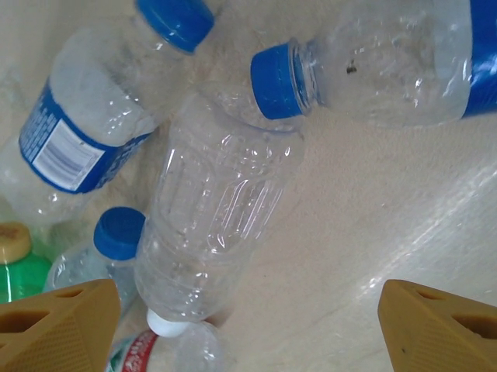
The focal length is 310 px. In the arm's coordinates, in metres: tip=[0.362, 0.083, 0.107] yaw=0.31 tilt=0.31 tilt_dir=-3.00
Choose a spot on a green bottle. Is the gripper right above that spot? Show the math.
Green bottle: at (25, 270)
Where the gripper would land: (299, 179)
Offset right in the picture: about -0.207 m
Offset up in the picture: about -0.091 m
Picture right, in the arm's axes = (cos(yaw), sin(yaw)) = (cos(0.31), sin(0.31)) = (0.952, 0.305)
Picture up, in the arm's axes = (-sin(yaw), cos(yaw)) = (-0.305, 0.952)
Move = offset right * picture right + offset up * picture up = -0.207 * (0.952, 0.305) + (-0.091) * (-0.305, 0.952) = (-0.169, -0.150) m
Goal = tip + move = (0.362, 0.083) + (-0.169, -0.150) = (0.193, -0.067) m
Distance to move = sqrt((-0.169)^2 + (-0.150)^2) = 0.226 m
Lined up (within 0.02 m)? 0.226 >= 0.02, so no
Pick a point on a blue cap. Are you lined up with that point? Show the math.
Blue cap: at (118, 230)
Where the gripper would land: (299, 179)
Offset right in the picture: about -0.101 m
Offset up in the picture: about -0.032 m
Picture right, in the arm's axes = (cos(yaw), sin(yaw)) = (cos(0.31), sin(0.31)) = (0.952, 0.305)
Picture up, in the arm's axes = (-sin(yaw), cos(yaw)) = (-0.305, 0.952)
Move = offset right * picture right + offset up * picture up = -0.101 * (0.952, 0.305) + (-0.032) * (-0.305, 0.952) = (-0.086, -0.061) m
Goal = tip + move = (0.362, 0.083) + (-0.086, -0.061) = (0.276, 0.022) m
Distance to move = sqrt((-0.086)^2 + (-0.061)^2) = 0.105 m
Lined up (within 0.02 m)? 0.105 >= 0.02, so no
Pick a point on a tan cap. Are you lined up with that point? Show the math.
Tan cap: at (14, 232)
Where the gripper would land: (299, 179)
Offset right in the picture: about -0.207 m
Offset up in the picture: about -0.057 m
Picture right, in the arm's axes = (cos(yaw), sin(yaw)) = (cos(0.31), sin(0.31)) = (0.952, 0.305)
Picture up, in the arm's axes = (-sin(yaw), cos(yaw)) = (-0.305, 0.952)
Move = offset right * picture right + offset up * picture up = -0.207 * (0.952, 0.305) + (-0.057) * (-0.305, 0.952) = (-0.180, -0.117) m
Goal = tip + move = (0.362, 0.083) + (-0.180, -0.117) = (0.182, -0.034) m
Distance to move = sqrt((-0.180)^2 + (-0.117)^2) = 0.215 m
Lined up (within 0.02 m)? 0.215 >= 0.02, so no
